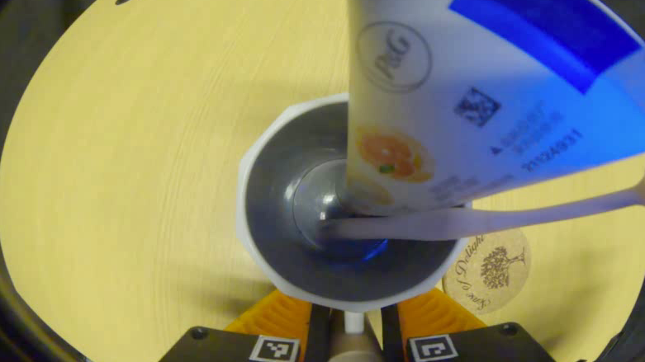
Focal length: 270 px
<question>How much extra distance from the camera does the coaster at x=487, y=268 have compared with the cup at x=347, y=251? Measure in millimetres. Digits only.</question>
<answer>59</answer>
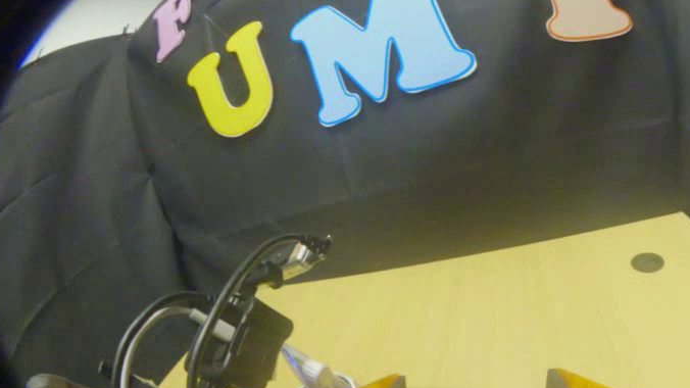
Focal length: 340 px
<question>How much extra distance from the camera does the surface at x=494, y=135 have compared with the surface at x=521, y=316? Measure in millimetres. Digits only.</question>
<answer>141</answer>
